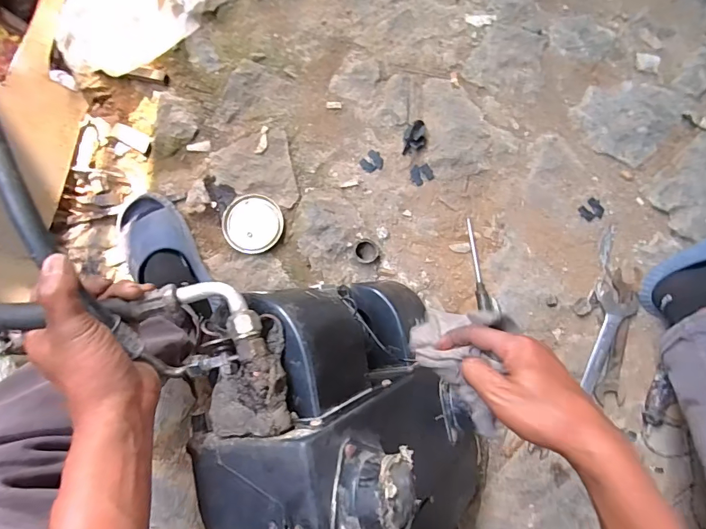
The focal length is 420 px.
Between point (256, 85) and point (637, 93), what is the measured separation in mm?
675

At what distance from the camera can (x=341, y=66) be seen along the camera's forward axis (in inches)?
30.87

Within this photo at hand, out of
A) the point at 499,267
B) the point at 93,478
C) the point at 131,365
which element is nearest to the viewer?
the point at 93,478

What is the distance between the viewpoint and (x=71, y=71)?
0.795 metres

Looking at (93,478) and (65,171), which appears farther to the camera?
(65,171)

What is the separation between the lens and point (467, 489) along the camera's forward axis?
1.906 ft

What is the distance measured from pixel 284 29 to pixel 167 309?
0.654 meters

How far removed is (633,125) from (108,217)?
0.945 metres

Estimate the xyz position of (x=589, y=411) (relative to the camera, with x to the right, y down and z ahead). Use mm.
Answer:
(167, 104, 298)

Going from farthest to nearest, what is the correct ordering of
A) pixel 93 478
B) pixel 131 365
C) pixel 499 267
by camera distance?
1. pixel 499 267
2. pixel 131 365
3. pixel 93 478

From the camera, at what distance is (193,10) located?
794 millimetres

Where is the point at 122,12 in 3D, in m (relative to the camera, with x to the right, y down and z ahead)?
(-0.409, -0.447, 0.748)

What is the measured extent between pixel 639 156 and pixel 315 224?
570mm

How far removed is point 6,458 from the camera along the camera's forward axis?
0.325 m

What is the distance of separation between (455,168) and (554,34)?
30.8 centimetres

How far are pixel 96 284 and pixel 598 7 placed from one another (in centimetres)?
91.3

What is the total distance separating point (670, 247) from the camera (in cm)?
71.3

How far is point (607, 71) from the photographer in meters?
0.746

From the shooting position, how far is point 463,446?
1.879ft

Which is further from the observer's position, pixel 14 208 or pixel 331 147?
pixel 331 147

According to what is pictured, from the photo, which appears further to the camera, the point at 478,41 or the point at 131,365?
the point at 478,41

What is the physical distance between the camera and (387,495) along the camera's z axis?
0.326 meters

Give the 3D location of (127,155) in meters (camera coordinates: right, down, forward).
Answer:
(-0.425, -0.206, 0.796)
